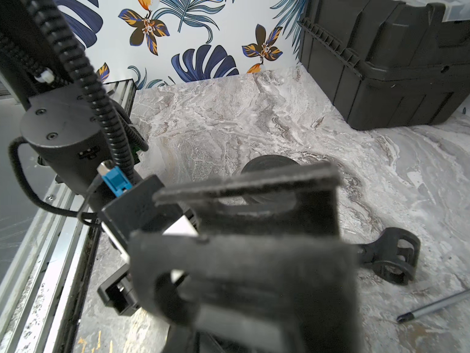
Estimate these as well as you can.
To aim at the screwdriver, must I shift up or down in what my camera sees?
Down.
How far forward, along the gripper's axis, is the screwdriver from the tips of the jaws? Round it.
8 centimetres.
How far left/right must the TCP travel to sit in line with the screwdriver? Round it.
24 centimetres to the right.
